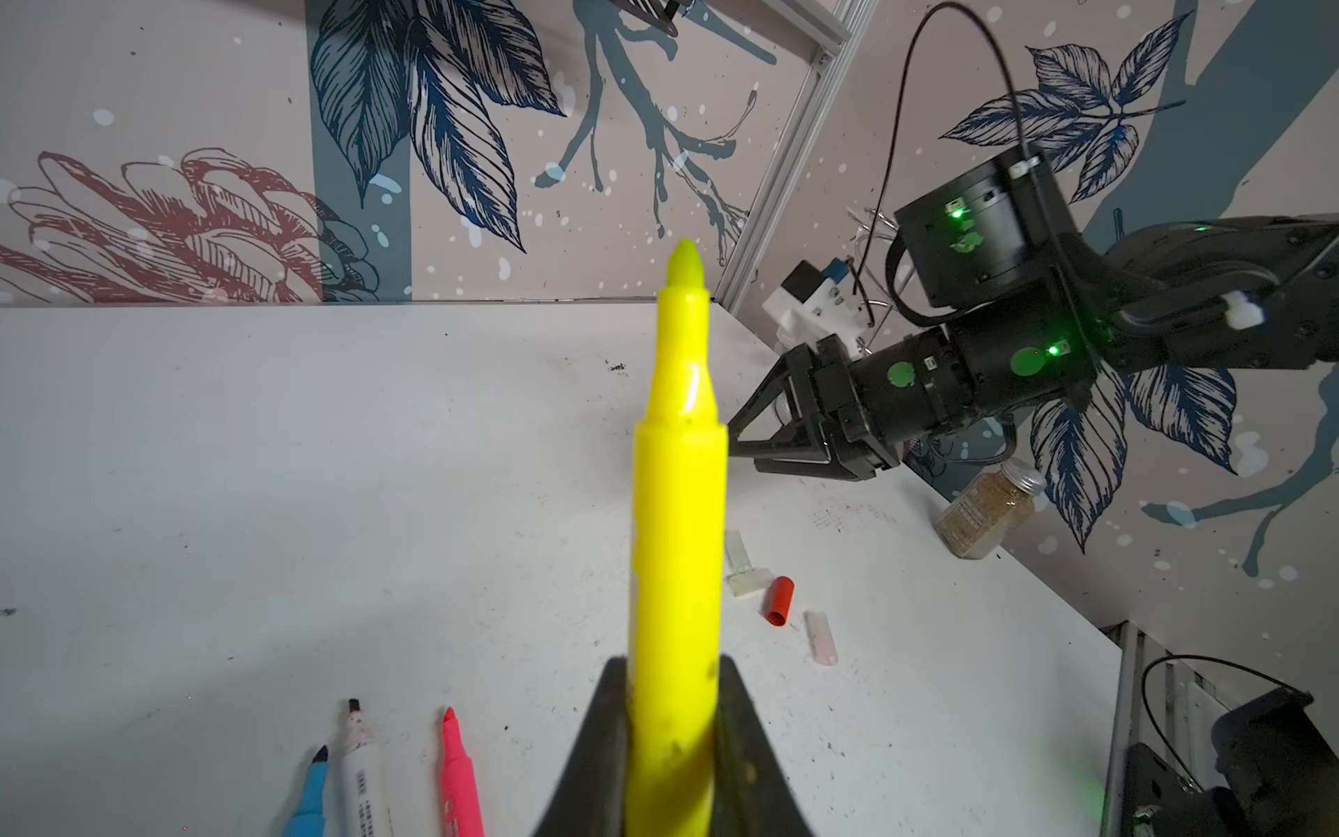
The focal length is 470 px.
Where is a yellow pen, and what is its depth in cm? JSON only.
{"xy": [681, 455], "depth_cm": 6.5}
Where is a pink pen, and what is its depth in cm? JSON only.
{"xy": [457, 792], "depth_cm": 22.4}
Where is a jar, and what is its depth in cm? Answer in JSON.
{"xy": [992, 503], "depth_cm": 51.7}
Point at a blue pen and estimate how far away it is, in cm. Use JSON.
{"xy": [309, 806], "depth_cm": 20.3}
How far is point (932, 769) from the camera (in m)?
0.336
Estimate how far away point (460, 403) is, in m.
0.437
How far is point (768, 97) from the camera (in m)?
0.726
